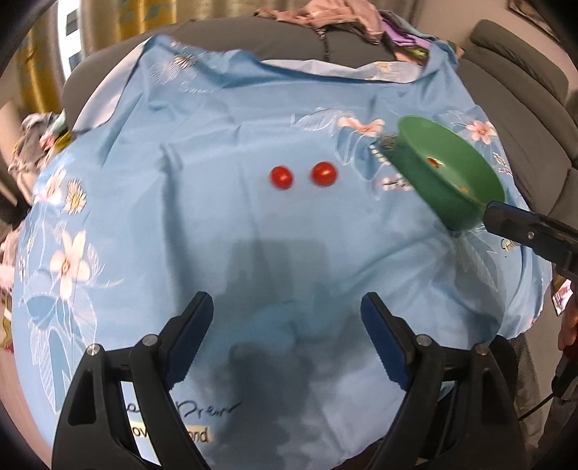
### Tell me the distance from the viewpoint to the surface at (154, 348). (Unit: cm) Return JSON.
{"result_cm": 6.2}

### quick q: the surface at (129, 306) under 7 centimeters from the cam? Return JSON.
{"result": false}

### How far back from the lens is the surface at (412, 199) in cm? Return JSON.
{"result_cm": 23.5}

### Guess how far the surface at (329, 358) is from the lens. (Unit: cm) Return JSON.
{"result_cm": 13.8}

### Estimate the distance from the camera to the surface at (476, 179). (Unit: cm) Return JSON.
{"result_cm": 28.2}

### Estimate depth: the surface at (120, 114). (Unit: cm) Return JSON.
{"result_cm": 31.6}

